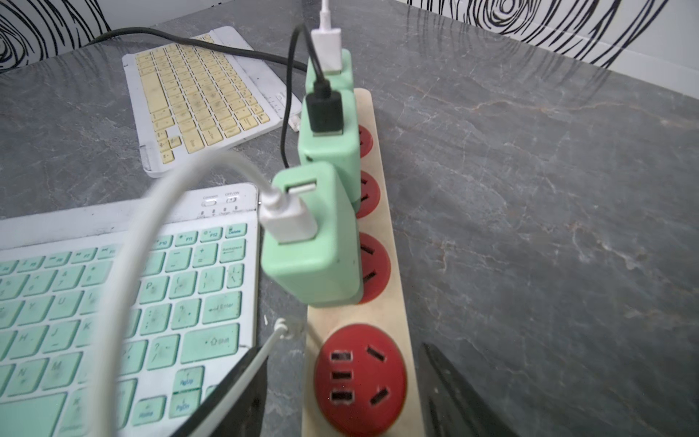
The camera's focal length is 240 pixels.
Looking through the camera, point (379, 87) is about 0.26 m away.
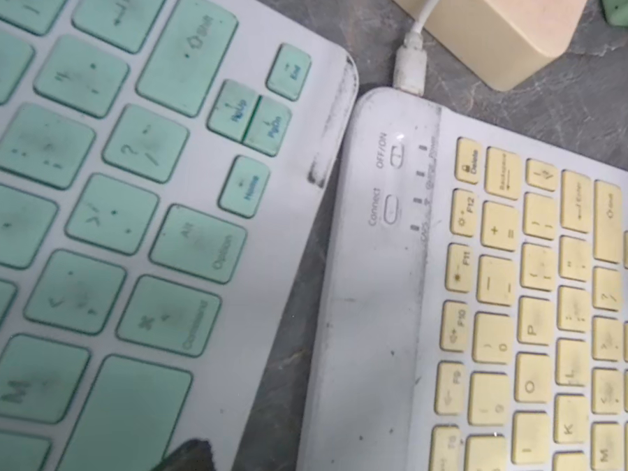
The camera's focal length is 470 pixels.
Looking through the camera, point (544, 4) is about 0.13 m away.
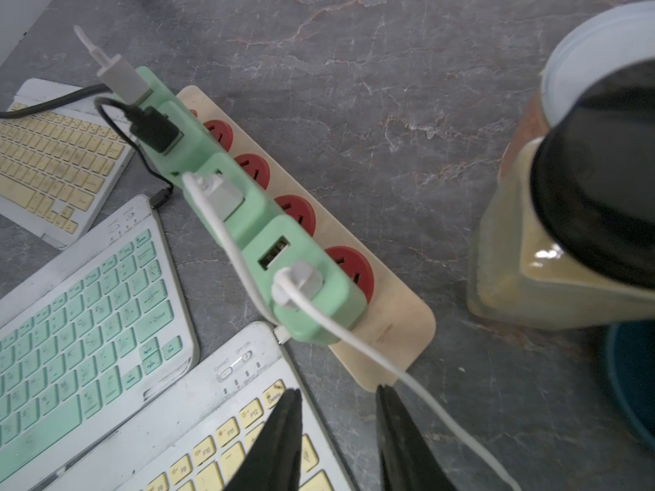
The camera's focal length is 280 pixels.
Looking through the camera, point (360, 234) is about 0.17 m away.
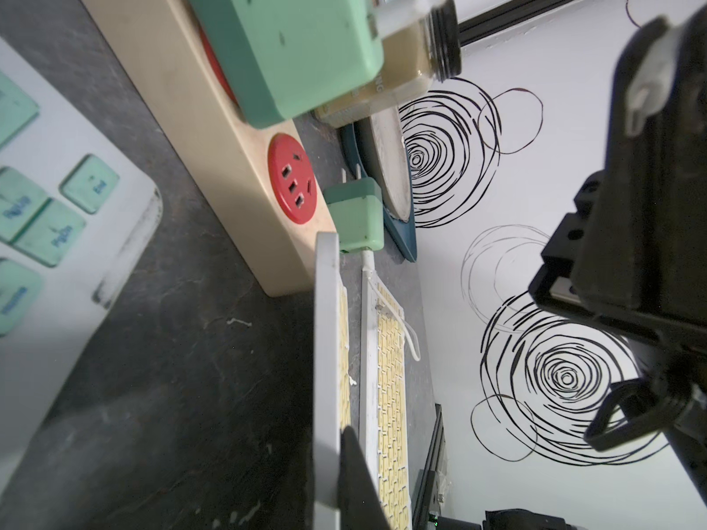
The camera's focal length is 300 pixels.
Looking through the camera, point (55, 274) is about 0.06 m away.
